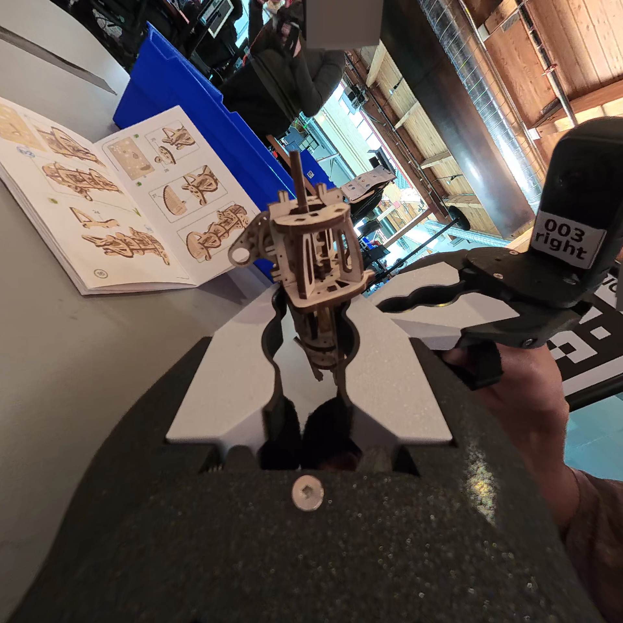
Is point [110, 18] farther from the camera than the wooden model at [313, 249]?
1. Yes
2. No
1. Yes
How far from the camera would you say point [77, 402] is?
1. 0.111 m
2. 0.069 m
1. 0.111 m
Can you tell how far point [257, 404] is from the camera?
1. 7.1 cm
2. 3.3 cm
1. 7.1 cm
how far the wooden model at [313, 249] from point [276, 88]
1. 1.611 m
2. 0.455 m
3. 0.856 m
1. 1.611 m
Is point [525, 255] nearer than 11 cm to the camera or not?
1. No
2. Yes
1. No
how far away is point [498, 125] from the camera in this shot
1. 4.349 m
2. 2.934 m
2. 2.934 m
